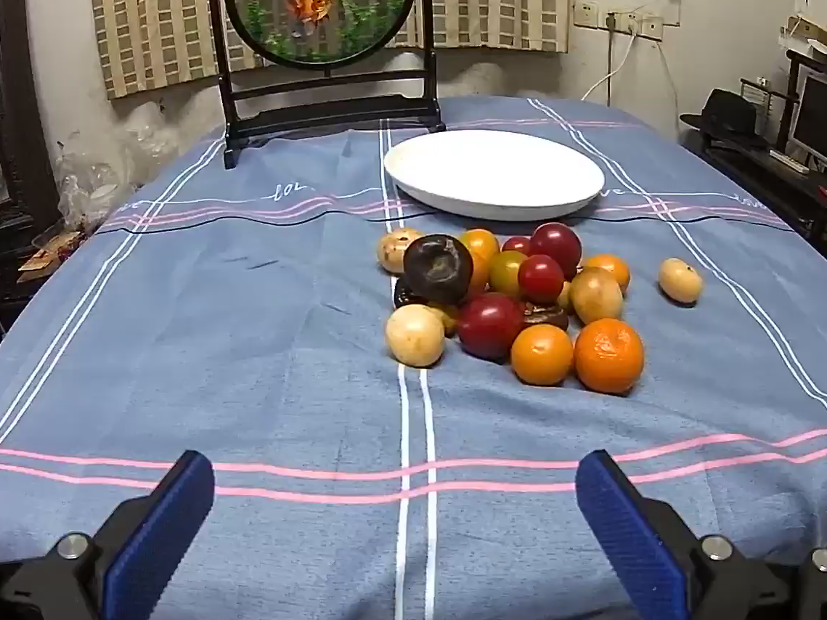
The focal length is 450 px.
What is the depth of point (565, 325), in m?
0.28
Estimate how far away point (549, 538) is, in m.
0.18
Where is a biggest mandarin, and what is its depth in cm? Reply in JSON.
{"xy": [609, 355], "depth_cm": 23.9}
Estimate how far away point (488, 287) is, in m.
0.33
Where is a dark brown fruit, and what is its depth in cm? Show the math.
Location: (437, 269)
Endpoints: (403, 264), (471, 276)
Apparent size = √((471 - 403)² + (276 - 264)²) = 69 px
True size ≈ 4.5 cm
Depth = focal length · true size / apparent size = 450 · 4.5 / 69 = 29.3 cm
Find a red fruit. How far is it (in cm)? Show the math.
Location: (490, 324)
Endpoints: (474, 356), (504, 295)
Apparent size = √((504 - 474)² + (356 - 295)²) = 68 px
True size ≈ 4.3 cm
Depth = focal length · true size / apparent size = 450 · 4.3 / 68 = 28.5 cm
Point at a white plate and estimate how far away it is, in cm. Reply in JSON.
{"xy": [492, 174], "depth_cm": 52.1}
